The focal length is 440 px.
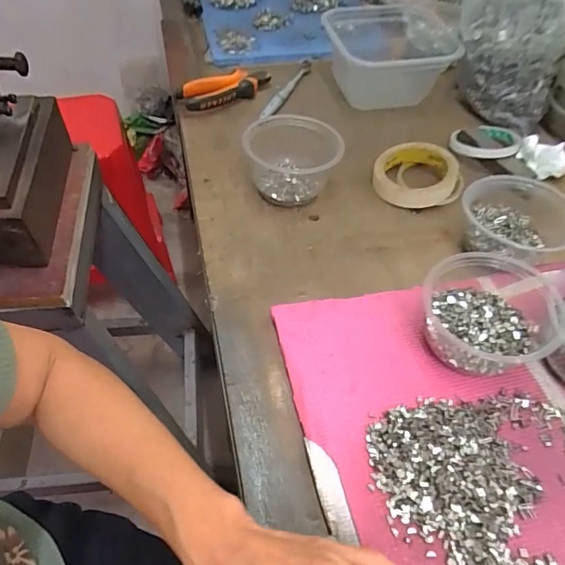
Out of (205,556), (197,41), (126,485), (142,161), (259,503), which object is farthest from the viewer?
(142,161)

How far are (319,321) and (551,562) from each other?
26.4 cm

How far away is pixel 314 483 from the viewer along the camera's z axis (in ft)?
1.102

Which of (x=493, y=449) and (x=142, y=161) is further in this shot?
(x=142, y=161)

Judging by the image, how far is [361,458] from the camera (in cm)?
34.9

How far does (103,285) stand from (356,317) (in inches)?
38.16

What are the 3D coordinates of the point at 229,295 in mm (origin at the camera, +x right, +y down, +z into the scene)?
(-58, 18, 468)

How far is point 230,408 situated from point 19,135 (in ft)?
1.388

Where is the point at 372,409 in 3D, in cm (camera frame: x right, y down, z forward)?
(7.7, 11.4, 37.8)

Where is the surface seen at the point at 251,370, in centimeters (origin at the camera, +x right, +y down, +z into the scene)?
(-3.1, 8.6, 41.0)

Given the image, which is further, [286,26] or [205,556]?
[286,26]

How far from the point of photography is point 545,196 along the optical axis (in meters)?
0.591

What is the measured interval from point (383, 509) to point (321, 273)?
0.844 ft

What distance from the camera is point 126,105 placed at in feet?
5.300

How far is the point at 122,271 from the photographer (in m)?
0.868

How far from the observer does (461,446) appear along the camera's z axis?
0.345 m

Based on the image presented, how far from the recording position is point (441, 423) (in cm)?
36.3

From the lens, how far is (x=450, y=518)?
31.8 centimetres

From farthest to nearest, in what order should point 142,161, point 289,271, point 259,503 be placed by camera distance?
point 142,161 → point 289,271 → point 259,503

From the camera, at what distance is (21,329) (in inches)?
13.04

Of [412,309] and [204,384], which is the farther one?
[204,384]

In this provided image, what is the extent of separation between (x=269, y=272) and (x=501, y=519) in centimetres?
31.3

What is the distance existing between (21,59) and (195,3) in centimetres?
50.7
